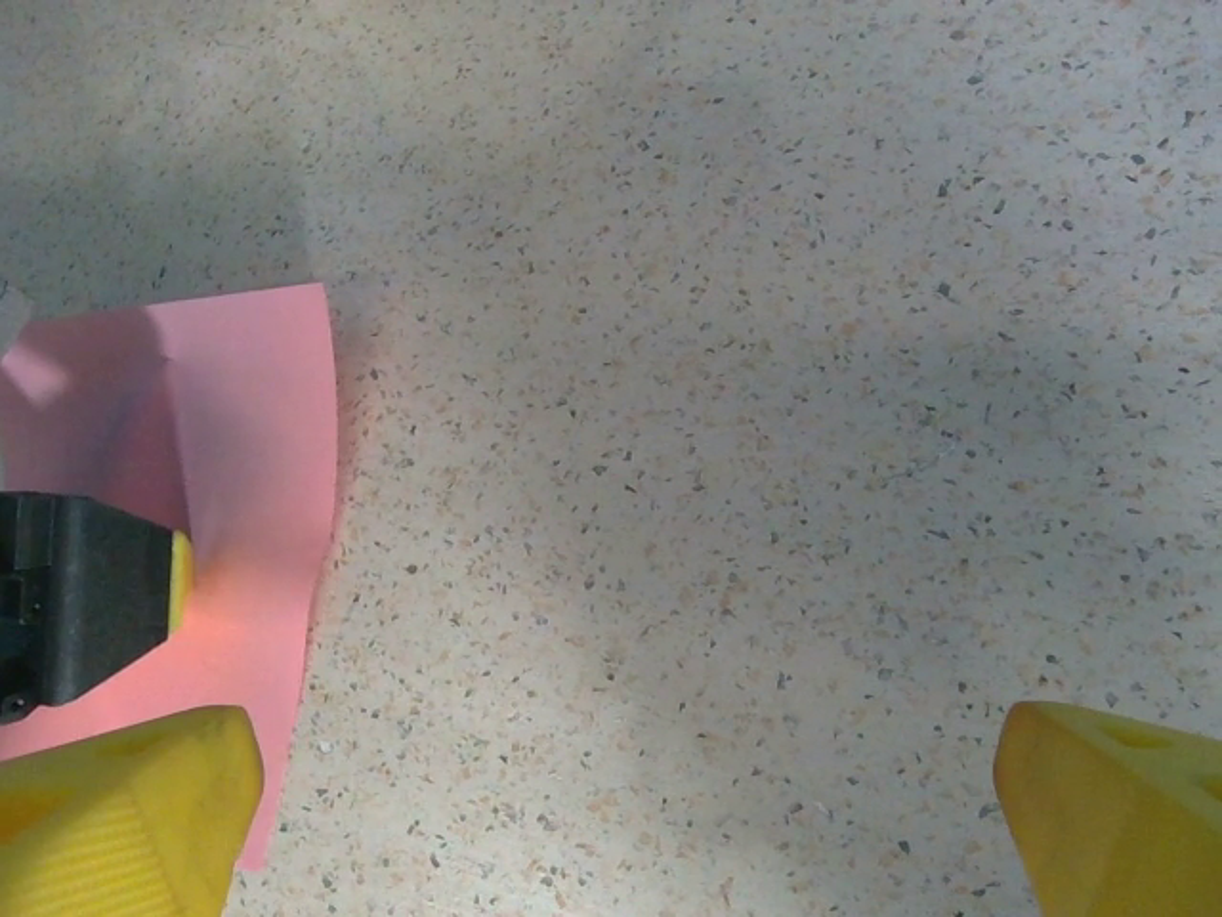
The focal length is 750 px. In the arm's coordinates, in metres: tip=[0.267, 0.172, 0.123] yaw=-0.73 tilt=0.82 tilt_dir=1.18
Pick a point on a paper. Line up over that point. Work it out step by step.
Paper: at (184, 415)
Where the gripper would land: (771, 721)
Gap right in the picture ≈ -0.212 m
Gap up in the picture ≈ 0.109 m
Picture right, in the arm's axes = (cos(yaw), sin(yaw)) = (cos(-0.73), sin(-0.73)) = (0.745, -0.667)
Picture up, in the arm's axes = (-sin(yaw), cos(yaw)) = (0.667, 0.745)
Move = gap right × picture right + gap up × picture up = -0.212 × (0.745, -0.667) + 0.109 × (0.667, 0.745) = (-0.085, 0.223) m
New position = tip + move = (0.267, 0.172) + (-0.085, 0.223) = (0.182, 0.395) m
Distance to move = √((-0.085)² + 0.223²) = 0.239 m
Lined up to begin with (within 0.02 m)? 0.239 ≥ 0.02, so no
